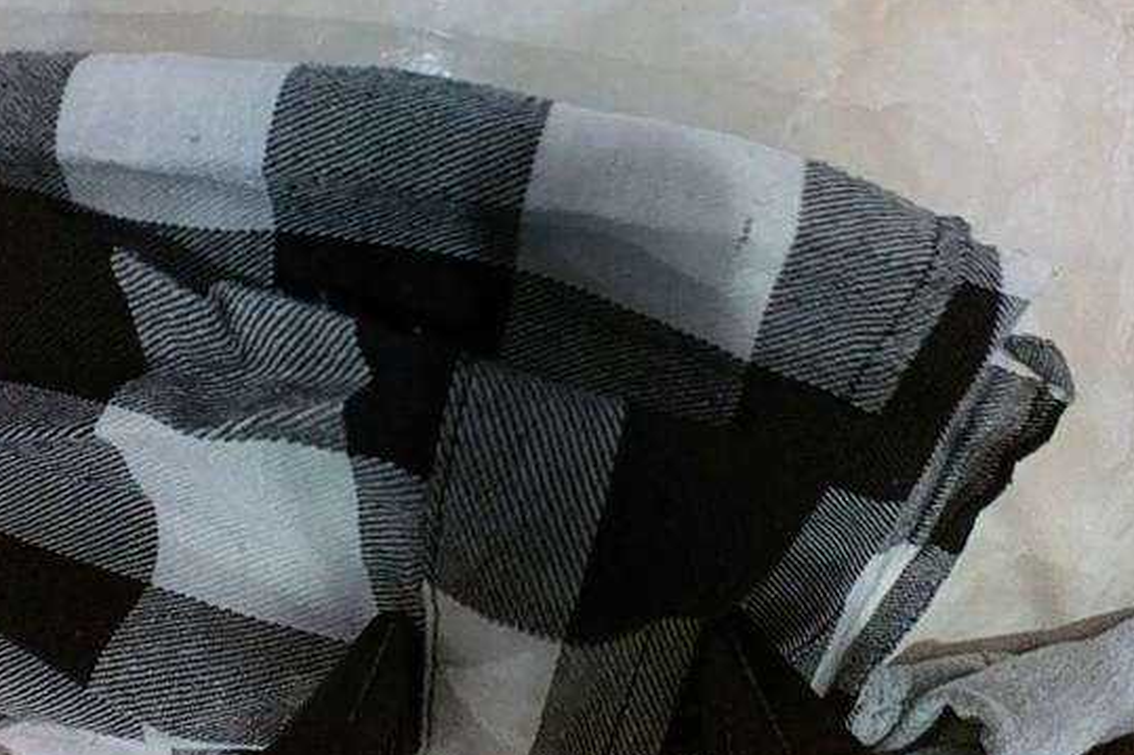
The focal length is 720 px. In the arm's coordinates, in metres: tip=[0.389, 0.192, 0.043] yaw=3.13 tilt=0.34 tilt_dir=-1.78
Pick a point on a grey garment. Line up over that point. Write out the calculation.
Grey garment: at (979, 716)
Spot straight below the gripper: (559, 646)
Error right in the picture ≈ 0.081 m
Error up in the picture ≈ -0.035 m
Picture right, in the arm's axes = (cos(yaw), sin(yaw)) = (cos(3.13), sin(3.13)) = (-1.000, 0.012)
Picture up, in the arm's axes = (-sin(yaw), cos(yaw)) = (-0.012, -1.000)
Move = error right * picture right + error up * picture up = 0.081 * (-1.000, 0.012) + (-0.035) * (-0.012, -1.000) = (-0.081, 0.036) m
Goal = tip + move = (0.389, 0.192) + (-0.081, 0.036) = (0.308, 0.228) m
Distance to move = sqrt((-0.081)^2 + 0.036^2) = 0.089 m
Lined up already (within 0.02 m)? 0.089 >= 0.02, so no
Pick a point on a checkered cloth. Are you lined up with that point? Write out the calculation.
Checkered cloth: at (264, 354)
Spot straight below the gripper: (559, 646)
Error right in the picture ≈ -0.039 m
Error up in the picture ≈ 0.043 m
Picture right, in the arm's axes = (cos(yaw), sin(yaw)) = (cos(3.13), sin(3.13)) = (-1.000, 0.012)
Picture up, in the arm's axes = (-sin(yaw), cos(yaw)) = (-0.012, -1.000)
Move = error right * picture right + error up * picture up = -0.039 * (-1.000, 0.012) + 0.043 * (-0.012, -1.000) = (0.038, -0.043) m
Goal = tip + move = (0.389, 0.192) + (0.038, -0.043) = (0.427, 0.149) m
Distance to move = sqrt(0.038^2 + (-0.043)^2) = 0.057 m
Lined up (within 0.02 m)? 0.057 >= 0.02, so no
